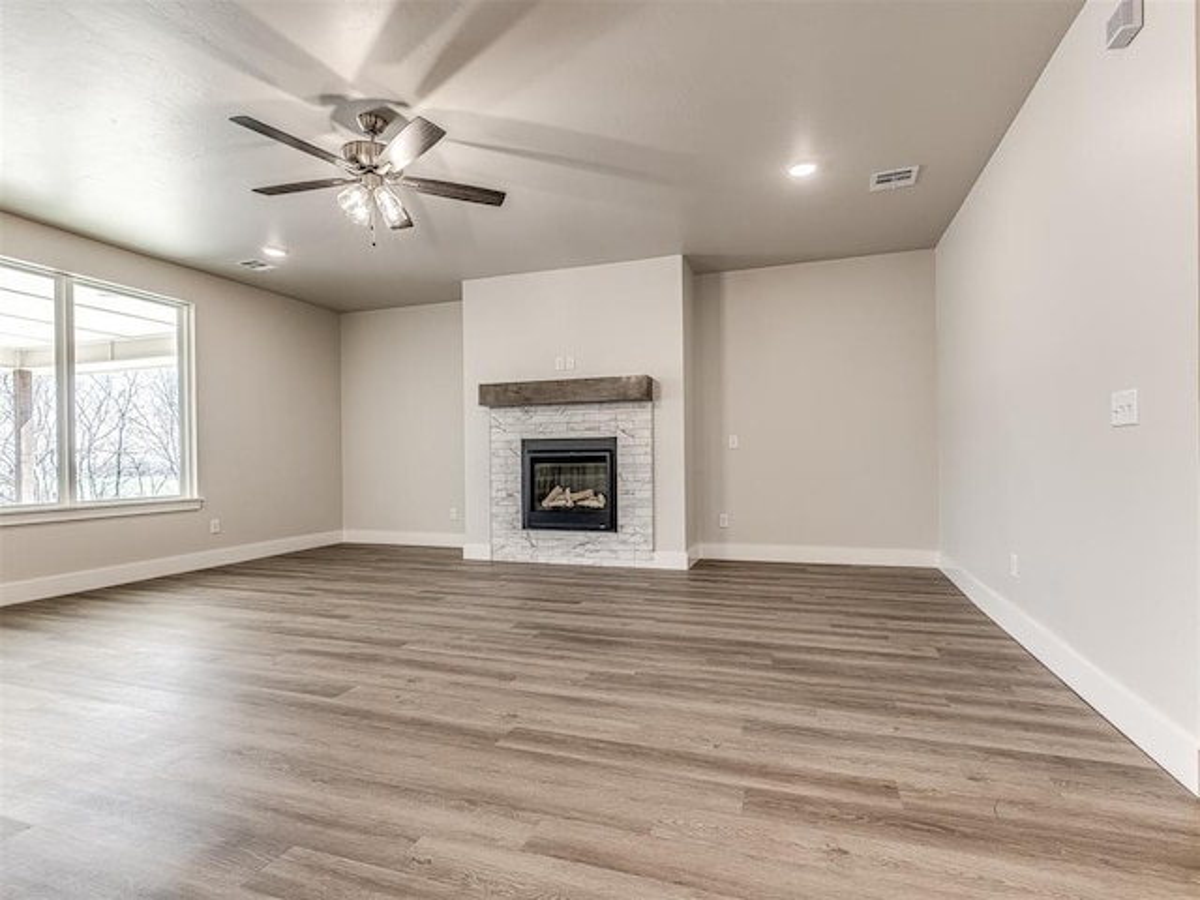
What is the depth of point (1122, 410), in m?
2.016
